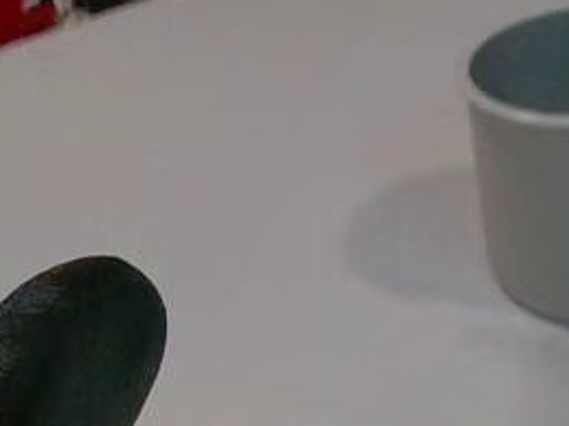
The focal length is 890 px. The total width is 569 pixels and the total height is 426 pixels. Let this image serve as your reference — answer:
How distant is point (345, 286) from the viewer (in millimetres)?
335

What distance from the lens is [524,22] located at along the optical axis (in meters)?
0.298

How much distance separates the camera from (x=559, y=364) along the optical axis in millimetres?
278

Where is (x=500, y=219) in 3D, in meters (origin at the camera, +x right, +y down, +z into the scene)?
(0.072, 0.002, 0.286)

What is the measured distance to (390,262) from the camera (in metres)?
0.339

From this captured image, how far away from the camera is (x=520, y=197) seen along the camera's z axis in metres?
0.270

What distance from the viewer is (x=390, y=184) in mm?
380

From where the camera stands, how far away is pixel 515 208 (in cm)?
27.4

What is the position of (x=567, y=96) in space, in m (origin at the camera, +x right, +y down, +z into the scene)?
(0.101, -0.041, 0.307)

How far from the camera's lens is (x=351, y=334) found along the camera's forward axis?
1.029 ft

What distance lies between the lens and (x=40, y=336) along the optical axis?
7.7 centimetres

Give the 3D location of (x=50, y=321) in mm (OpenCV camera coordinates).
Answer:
(-21, 10, 79)
